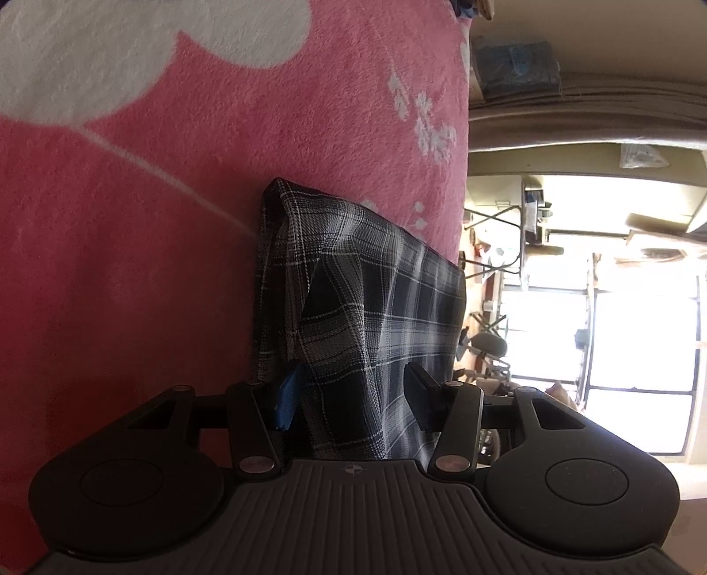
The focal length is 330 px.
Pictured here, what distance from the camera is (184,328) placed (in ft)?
0.406

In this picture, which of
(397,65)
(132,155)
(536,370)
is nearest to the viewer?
(132,155)

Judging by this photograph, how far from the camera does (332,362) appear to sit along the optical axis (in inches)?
5.77

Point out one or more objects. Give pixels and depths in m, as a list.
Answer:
- black-and-white plaid garment (376, 310): 0.220 m

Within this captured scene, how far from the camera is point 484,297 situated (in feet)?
8.570

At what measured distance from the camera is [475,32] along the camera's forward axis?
3.615ft

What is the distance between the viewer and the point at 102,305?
9.4cm

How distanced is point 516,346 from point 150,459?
279.5 cm

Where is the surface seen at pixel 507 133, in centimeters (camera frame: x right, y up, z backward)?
(69.7, 70.7, -126.7)

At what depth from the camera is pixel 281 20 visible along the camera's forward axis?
13.9cm

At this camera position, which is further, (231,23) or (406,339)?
(406,339)

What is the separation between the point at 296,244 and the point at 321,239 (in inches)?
0.62

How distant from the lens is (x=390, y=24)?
0.762ft

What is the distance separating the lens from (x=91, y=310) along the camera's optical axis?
0.296ft

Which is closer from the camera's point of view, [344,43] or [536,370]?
[344,43]

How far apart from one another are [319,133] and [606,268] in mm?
2739

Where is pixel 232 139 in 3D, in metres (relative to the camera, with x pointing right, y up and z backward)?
(-0.055, 0.068, -0.132)

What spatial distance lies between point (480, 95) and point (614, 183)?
2.820 feet
